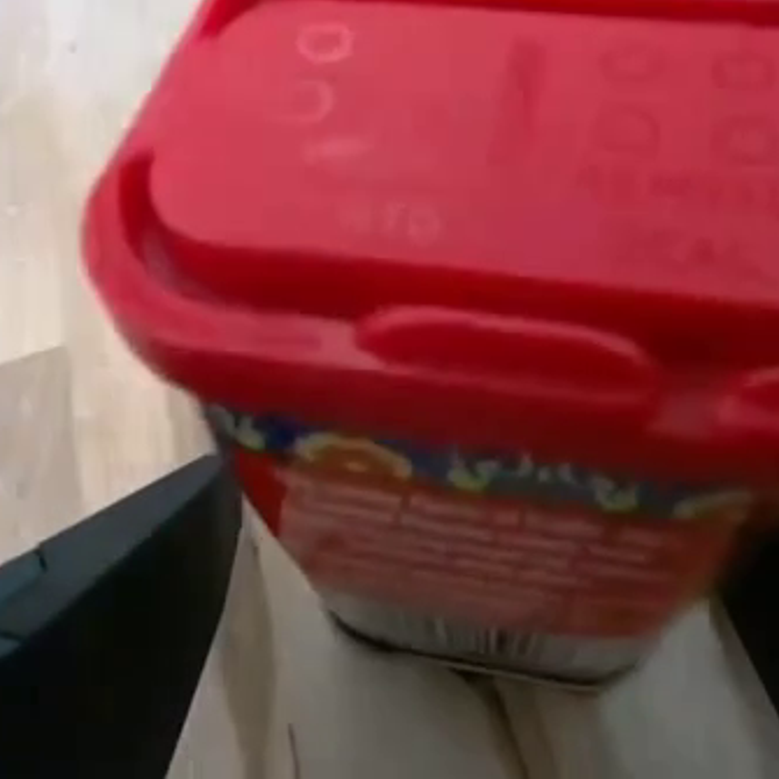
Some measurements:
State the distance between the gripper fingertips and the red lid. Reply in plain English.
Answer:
approx 66 millimetres
